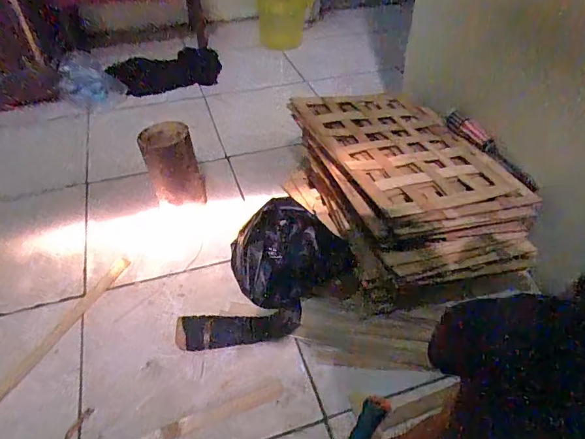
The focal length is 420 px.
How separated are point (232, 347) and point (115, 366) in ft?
0.534

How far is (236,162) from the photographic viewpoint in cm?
88.0

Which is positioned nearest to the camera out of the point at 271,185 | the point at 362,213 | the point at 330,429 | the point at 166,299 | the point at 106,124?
the point at 330,429

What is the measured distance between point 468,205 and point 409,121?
22.5 centimetres

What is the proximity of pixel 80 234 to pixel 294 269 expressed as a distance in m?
0.392

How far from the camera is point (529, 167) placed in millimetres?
663

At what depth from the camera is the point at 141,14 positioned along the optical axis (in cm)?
102.3

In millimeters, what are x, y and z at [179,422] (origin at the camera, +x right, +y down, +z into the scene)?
(-142, 254, 526)

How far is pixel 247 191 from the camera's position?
83.7 cm

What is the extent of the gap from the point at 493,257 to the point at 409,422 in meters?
0.258

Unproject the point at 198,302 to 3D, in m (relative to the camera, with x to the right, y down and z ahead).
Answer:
(-0.148, 0.130, 0.655)

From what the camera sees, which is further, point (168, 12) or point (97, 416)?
point (168, 12)

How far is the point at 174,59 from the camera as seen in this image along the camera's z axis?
1180 millimetres

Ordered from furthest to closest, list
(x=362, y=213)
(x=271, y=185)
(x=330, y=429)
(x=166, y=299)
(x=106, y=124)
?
(x=106, y=124) → (x=271, y=185) → (x=166, y=299) → (x=362, y=213) → (x=330, y=429)

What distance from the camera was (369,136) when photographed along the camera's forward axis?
69.7 cm

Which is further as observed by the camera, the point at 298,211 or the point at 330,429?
the point at 298,211

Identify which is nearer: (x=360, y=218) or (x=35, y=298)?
(x=360, y=218)

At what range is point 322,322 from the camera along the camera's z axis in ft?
2.011

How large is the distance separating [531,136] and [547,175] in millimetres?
66

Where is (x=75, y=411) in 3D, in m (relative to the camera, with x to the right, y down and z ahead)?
(-0.275, 0.243, 0.531)

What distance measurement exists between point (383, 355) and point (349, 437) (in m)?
0.118

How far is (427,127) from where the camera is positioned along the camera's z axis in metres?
0.739

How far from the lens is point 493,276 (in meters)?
0.609
